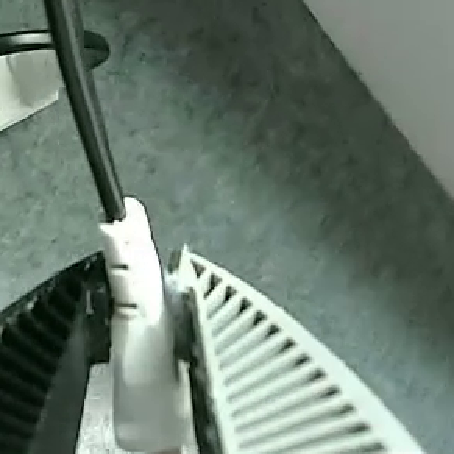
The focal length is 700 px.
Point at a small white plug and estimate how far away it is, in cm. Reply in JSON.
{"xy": [150, 378], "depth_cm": 12.7}
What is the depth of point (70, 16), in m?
0.102
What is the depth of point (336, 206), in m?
0.426
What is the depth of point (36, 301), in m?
0.115
